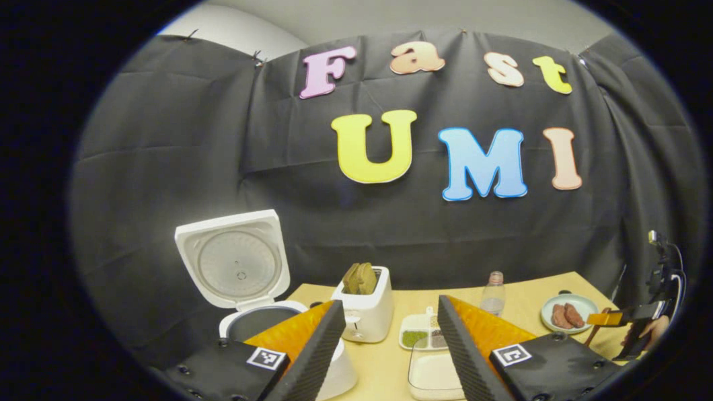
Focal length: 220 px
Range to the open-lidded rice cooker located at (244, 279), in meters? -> ~0.456 m.
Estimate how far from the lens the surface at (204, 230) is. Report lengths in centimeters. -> ~36.5 cm.
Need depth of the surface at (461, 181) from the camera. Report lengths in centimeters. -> ~78.1 cm.
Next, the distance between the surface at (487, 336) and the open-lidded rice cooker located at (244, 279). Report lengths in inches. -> ~21.3 in.
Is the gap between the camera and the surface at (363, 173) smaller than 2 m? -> Yes.
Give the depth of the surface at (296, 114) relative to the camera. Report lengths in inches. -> ~38.3 in.
